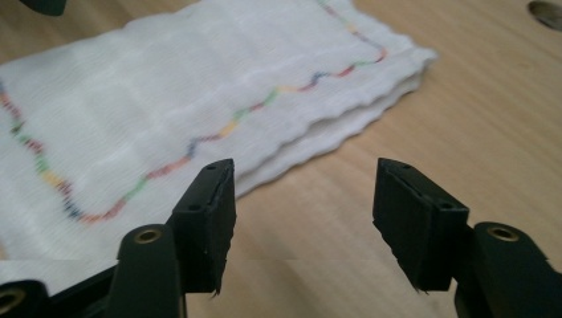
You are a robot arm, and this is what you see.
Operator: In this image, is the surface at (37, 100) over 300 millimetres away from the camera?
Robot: No.
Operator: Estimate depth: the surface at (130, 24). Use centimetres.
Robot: 20.3 centimetres.
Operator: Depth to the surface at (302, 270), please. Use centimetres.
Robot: 14.0 centimetres.
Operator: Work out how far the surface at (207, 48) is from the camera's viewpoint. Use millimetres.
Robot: 203 millimetres.
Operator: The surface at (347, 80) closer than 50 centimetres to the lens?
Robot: Yes.
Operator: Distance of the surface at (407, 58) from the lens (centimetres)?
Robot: 21.2 centimetres.
